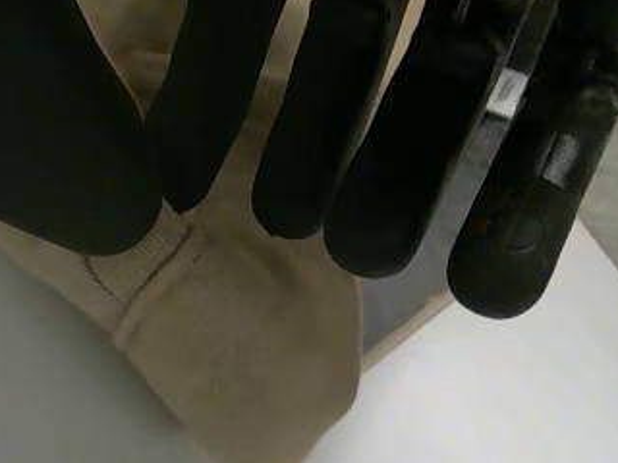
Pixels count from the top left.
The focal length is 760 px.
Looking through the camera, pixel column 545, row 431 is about 0.370m away.
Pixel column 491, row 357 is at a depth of 0.376m.
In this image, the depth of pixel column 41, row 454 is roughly 0.199m.
